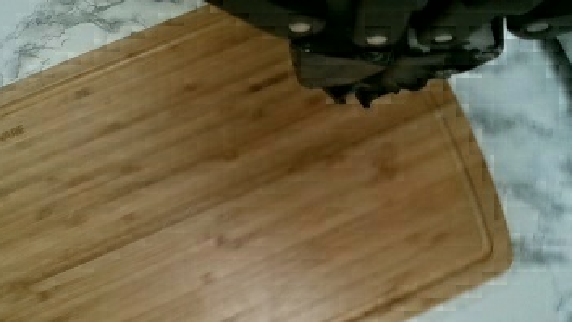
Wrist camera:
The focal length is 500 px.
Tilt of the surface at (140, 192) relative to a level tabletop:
1 degree
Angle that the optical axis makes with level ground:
75 degrees
